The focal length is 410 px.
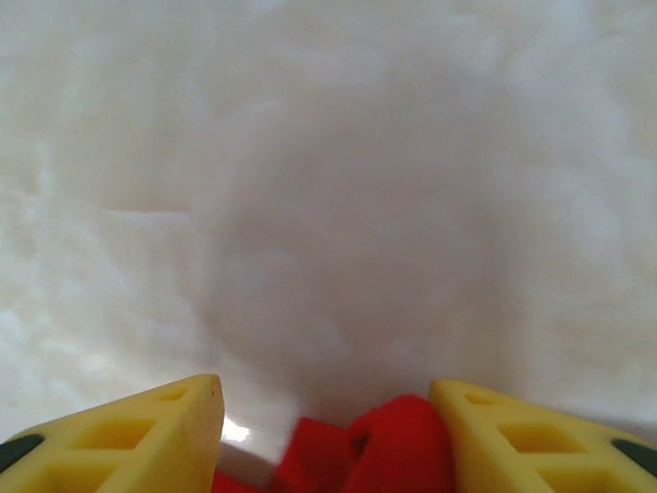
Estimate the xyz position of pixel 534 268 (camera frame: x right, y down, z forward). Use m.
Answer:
(0.048, 0.004, 0.091)

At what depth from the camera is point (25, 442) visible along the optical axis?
0.208ft

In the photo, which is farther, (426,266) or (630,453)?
(426,266)

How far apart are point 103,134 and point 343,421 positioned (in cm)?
9.5

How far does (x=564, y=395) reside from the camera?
93 mm

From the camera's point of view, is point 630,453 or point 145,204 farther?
point 145,204

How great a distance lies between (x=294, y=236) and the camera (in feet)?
0.323

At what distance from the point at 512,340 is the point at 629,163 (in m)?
0.046

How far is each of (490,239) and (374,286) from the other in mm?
29

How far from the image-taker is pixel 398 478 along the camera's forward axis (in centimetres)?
7.6

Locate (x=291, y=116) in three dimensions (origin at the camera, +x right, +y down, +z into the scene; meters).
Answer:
(-0.007, -0.032, 0.096)

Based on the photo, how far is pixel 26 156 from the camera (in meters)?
0.106

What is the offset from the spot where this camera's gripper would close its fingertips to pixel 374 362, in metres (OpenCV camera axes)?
(0.012, -0.007, 0.005)

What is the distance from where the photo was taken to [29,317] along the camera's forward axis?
0.111 m

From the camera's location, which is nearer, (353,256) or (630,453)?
(630,453)

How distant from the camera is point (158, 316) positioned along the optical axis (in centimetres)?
10.5

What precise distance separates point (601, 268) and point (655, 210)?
1.6 cm

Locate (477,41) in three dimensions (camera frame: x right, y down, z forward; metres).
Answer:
(0.035, -0.046, 0.088)

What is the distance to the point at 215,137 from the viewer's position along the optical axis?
0.099 meters

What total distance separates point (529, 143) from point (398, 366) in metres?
0.059

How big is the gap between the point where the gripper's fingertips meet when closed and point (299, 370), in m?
0.011

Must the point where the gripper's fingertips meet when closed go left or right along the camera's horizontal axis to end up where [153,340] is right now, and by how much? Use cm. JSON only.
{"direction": "left", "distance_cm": 4.5}

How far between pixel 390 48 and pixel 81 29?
3.06 inches

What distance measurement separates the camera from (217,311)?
0.103m

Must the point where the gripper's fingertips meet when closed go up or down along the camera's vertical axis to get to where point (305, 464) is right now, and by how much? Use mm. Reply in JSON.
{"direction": "down", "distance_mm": 20}
